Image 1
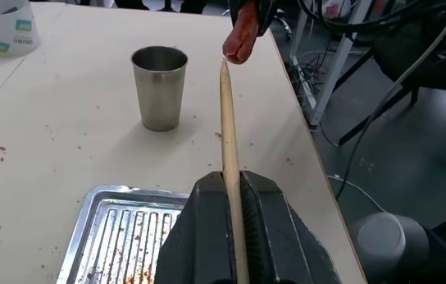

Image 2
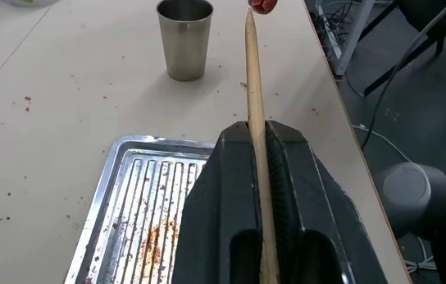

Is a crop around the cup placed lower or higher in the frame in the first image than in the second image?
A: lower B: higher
A

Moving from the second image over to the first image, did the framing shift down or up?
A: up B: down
A

